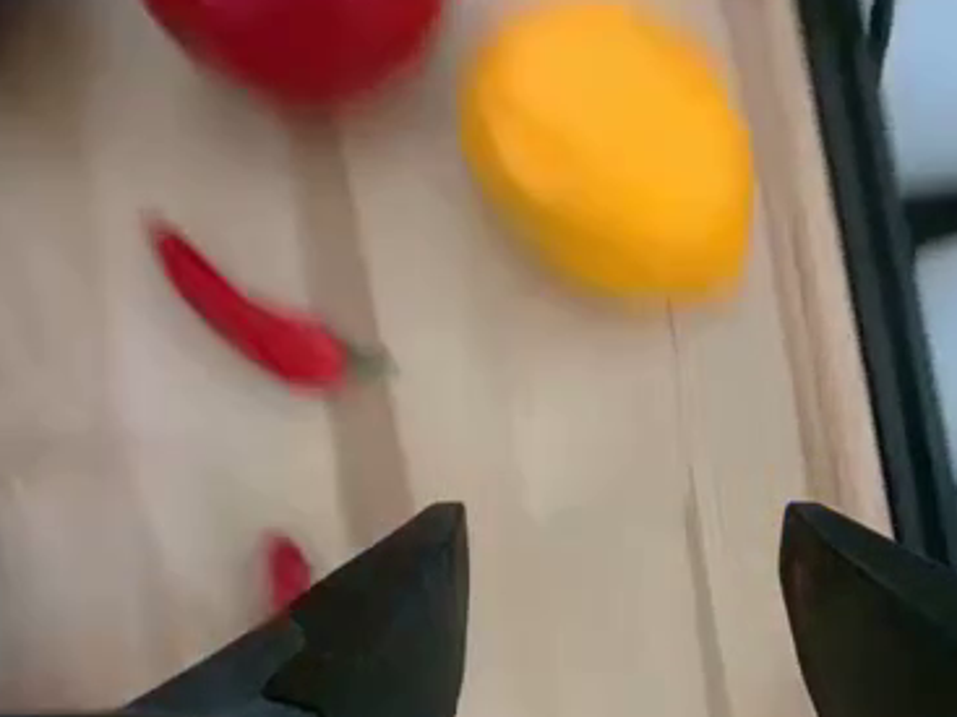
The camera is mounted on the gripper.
| the yellow lemon est. width | 0.052 meters. |
| more distant of the red tomato / the red chilli | The red chilli. |
